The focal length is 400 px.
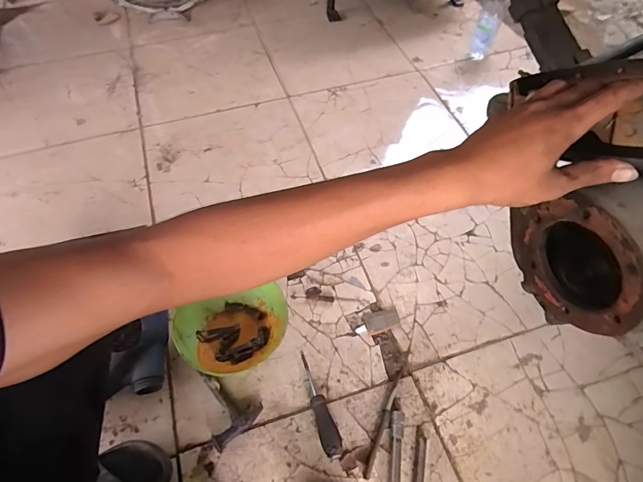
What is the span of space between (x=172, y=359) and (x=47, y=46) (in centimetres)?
99.7

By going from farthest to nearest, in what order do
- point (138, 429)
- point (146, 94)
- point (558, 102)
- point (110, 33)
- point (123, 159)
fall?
point (110, 33) > point (146, 94) > point (123, 159) > point (138, 429) > point (558, 102)

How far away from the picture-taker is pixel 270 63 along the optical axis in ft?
3.615

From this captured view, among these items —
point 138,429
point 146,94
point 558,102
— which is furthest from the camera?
point 146,94

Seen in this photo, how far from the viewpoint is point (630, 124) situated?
1.008ft

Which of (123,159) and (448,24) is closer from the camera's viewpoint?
(123,159)

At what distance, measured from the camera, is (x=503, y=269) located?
2.596 feet

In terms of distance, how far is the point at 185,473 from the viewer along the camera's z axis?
1.968ft

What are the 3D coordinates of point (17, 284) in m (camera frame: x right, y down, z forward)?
(-0.195, 0.028, 0.259)

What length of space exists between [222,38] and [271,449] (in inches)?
42.98

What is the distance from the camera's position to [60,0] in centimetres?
118.6

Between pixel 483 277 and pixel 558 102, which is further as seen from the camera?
pixel 483 277

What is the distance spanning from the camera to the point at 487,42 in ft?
3.657

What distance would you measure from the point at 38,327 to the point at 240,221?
0.147m

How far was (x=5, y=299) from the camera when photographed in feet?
0.828

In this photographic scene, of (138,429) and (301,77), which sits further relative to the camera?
(301,77)

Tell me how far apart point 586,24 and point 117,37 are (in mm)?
1442

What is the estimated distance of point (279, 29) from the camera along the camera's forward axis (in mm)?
1194

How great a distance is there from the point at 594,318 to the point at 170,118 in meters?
0.962

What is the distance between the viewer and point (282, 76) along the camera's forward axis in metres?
1.082

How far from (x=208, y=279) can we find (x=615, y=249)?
1.100 feet

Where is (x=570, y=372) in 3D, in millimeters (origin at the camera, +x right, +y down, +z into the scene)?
(425, 224, 688)

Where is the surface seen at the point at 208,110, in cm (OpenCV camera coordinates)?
(-28.6, -33.1, 102.3)
